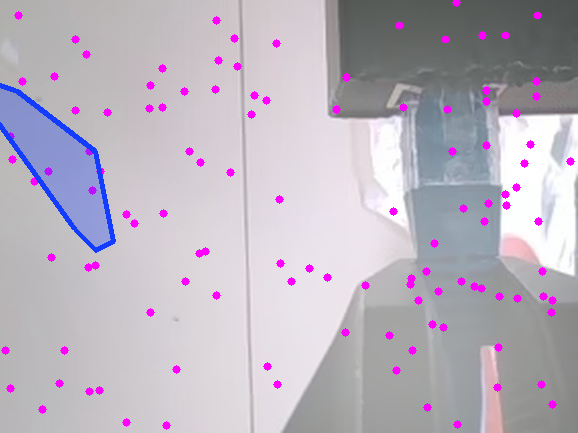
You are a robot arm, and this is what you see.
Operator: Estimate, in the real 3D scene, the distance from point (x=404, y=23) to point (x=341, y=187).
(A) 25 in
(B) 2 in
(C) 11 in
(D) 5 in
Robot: C
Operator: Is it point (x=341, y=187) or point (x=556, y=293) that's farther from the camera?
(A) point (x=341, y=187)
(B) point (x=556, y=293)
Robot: A
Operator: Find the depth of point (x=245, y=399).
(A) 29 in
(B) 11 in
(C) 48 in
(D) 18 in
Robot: B
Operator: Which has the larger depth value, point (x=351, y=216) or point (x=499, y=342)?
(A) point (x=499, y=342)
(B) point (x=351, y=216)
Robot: B
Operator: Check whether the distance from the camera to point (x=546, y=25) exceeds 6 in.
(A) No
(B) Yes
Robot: A
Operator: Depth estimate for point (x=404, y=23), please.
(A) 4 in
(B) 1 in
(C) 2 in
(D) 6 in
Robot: A
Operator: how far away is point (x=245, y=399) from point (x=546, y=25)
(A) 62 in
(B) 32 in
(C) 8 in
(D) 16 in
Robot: C
